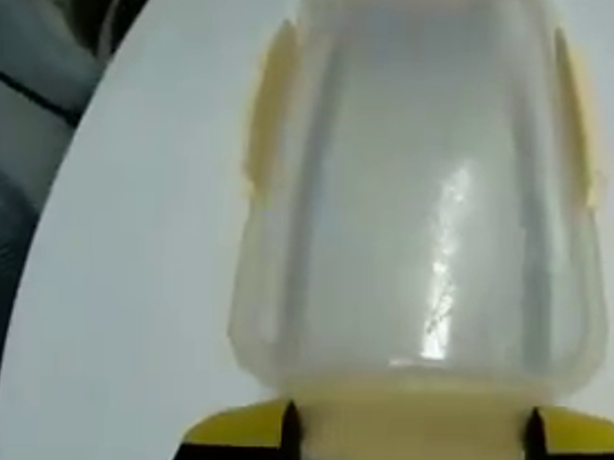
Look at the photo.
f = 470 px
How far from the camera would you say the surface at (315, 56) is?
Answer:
8 inches
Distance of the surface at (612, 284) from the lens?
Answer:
7 inches
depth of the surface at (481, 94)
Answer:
7 inches
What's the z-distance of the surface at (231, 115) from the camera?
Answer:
10 inches
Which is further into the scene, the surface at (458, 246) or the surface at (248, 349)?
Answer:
the surface at (248, 349)
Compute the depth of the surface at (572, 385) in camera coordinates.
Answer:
6 inches
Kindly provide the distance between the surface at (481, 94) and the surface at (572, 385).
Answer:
5 inches
